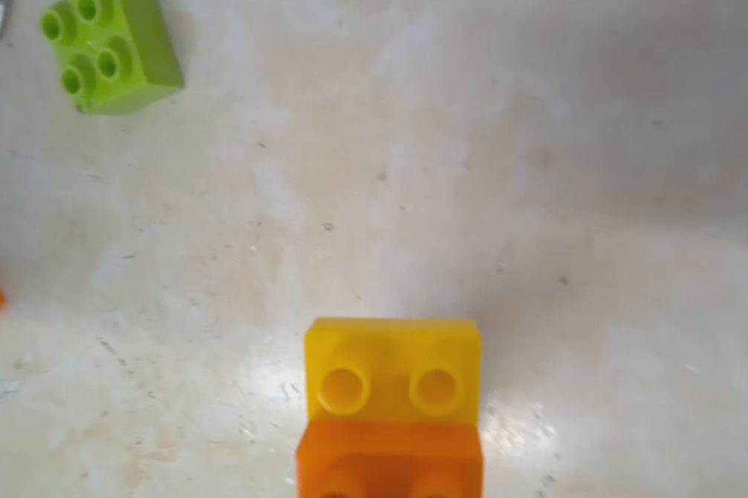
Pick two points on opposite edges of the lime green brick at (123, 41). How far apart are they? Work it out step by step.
Actual size ≈ 3.7 cm
Edge pixels: (59, 65), (165, 27)
Size in pixels = √((165 - 59)² + (65 - 27)²) = 113 px
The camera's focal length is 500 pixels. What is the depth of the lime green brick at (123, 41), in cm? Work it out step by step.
Distance = focal length · actual size / size in pixels = 500 · 3.7 / 113 = 16.4 cm
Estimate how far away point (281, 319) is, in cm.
19.2
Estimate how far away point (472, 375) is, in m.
0.085
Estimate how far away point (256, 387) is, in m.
0.205
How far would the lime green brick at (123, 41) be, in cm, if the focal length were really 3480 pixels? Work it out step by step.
Distance = focal length · actual size / size in pixels = 3480 · 3.7 / 113 = 113.9 cm
